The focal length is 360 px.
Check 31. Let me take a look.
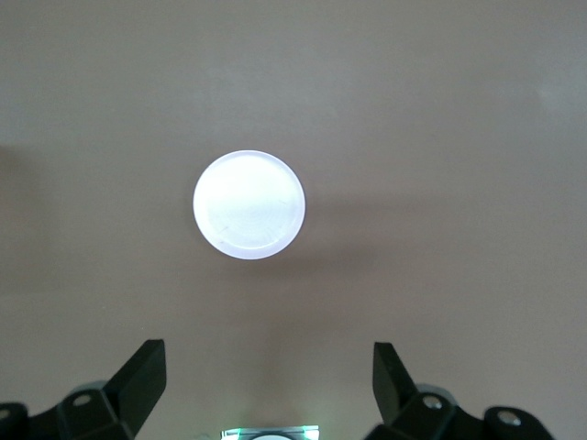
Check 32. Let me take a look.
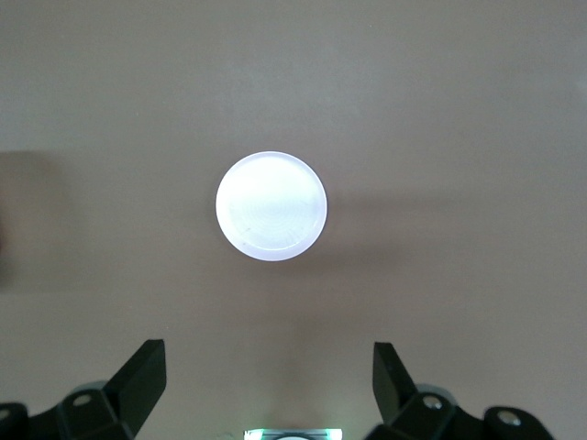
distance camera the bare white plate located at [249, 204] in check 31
about 60.5cm
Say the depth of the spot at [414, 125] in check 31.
about 58.9cm
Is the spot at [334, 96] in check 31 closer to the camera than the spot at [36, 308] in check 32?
yep
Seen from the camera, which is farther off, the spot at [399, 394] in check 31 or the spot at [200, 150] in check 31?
the spot at [200, 150] in check 31
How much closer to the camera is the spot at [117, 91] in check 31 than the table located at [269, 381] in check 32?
11.8cm
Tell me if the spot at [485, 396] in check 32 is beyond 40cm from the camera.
yep
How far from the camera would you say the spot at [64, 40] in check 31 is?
about 54.5cm
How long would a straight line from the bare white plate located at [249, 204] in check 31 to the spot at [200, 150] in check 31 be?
about 11.9cm
